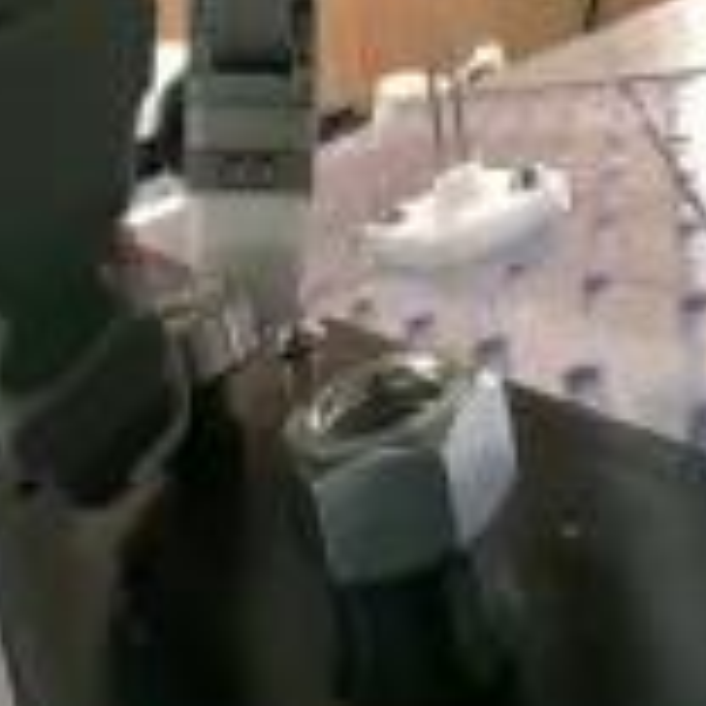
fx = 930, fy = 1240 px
| nearer of pixel <641, 349> and pixel <125, 397> | pixel <125, 397> |
| pixel <600, 648> or pixel <458, 23> in front | pixel <600, 648> |
| farther from camera (pixel <553, 3> vs pixel <566, 91>) | pixel <553, 3> |
| depth to pixel <207, 689> | 92 millimeters |
| pixel <600, 648> distance from pixel <641, 349> | 68 millimeters |
